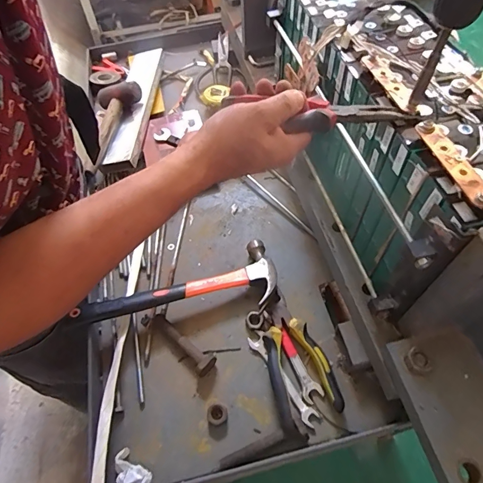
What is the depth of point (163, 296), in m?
0.567
